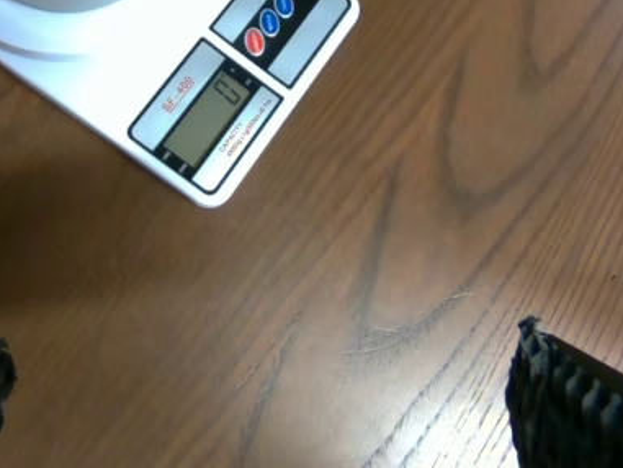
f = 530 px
Q: Which way is the white scale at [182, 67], left or right of the gripper jaws?
A: Going by the photo, left.
Q: Estimate how much forward motion is left before the fingertips draw level with the white scale. Answer in m.
A: 0.206 m.
